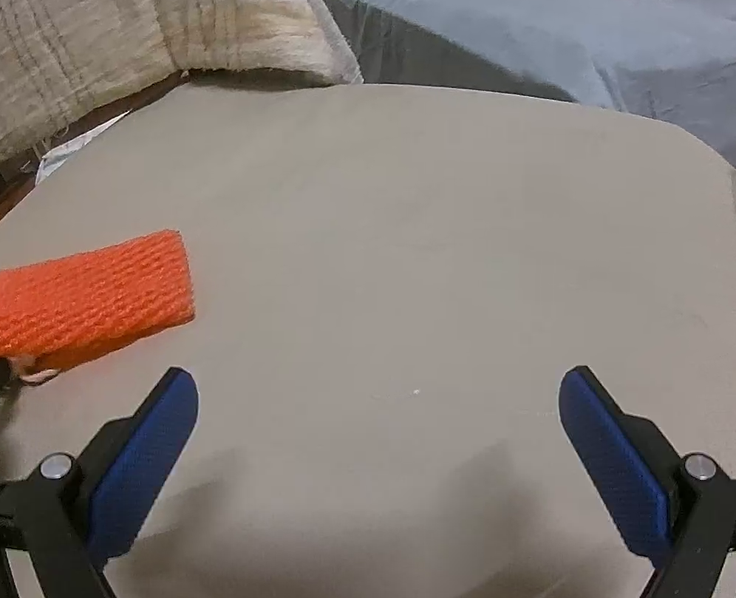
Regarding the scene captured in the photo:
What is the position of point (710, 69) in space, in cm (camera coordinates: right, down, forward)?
(58.5, -37.1, 53.0)

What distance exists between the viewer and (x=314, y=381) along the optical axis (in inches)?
7.37

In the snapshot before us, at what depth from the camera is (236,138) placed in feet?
1.085

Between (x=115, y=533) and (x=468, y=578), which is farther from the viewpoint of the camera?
(x=468, y=578)

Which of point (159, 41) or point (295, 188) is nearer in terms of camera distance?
point (295, 188)

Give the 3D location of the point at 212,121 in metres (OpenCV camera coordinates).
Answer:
(-0.137, -0.151, 0.356)

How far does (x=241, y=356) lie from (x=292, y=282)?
47 millimetres

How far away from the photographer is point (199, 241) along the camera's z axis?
255 mm

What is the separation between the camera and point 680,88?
1.720 feet

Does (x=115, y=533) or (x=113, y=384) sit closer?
(x=115, y=533)

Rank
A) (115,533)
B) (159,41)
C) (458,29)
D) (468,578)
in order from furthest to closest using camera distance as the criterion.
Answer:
(458,29) > (159,41) > (468,578) > (115,533)

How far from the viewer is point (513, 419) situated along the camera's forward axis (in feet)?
0.535

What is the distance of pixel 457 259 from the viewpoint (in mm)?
219

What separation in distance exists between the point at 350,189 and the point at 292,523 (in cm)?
18.9

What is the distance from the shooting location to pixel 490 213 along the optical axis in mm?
237

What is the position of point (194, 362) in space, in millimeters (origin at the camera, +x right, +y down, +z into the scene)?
(-81, 31, 200)

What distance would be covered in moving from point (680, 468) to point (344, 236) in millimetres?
201

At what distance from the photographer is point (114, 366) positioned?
0.668ft

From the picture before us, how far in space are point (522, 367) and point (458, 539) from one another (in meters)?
0.074

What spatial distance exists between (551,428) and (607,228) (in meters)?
0.120

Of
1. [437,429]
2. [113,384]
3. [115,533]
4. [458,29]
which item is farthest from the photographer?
[458,29]

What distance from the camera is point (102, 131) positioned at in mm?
424

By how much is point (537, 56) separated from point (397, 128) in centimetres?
34.4
